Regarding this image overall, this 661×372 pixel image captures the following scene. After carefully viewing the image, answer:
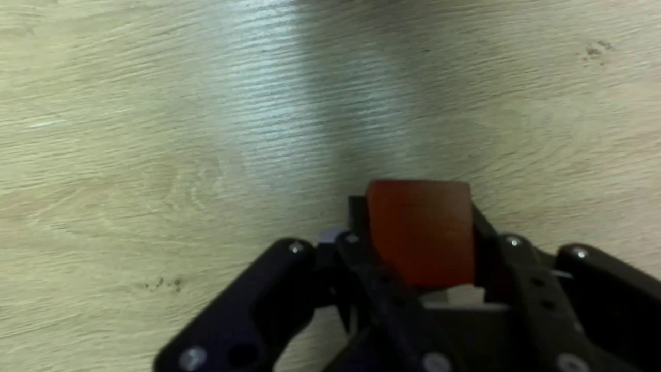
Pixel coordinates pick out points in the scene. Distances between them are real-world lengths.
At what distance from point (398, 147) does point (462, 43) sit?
3.36 inches

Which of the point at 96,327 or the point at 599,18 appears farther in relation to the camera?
the point at 599,18

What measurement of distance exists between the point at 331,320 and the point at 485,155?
0.480 ft

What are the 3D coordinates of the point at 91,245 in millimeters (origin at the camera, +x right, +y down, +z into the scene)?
(-153, 36, 240)

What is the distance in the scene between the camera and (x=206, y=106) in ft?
0.827

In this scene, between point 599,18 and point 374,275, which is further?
point 599,18

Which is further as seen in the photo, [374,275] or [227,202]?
[227,202]

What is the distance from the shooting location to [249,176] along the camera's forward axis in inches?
9.70

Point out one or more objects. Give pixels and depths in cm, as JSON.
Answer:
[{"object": "orange block", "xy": [423, 232], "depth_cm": 13.9}]

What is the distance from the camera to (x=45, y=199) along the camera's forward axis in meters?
0.244

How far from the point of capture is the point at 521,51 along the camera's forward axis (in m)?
0.258

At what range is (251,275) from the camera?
109 millimetres

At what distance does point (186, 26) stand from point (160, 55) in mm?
27

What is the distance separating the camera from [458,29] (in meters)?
0.260

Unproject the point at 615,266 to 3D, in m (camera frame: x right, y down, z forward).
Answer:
(0.083, 0.023, 0.112)

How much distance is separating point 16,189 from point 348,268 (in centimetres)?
24.9

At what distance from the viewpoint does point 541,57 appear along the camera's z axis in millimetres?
258

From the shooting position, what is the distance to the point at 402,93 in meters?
0.254
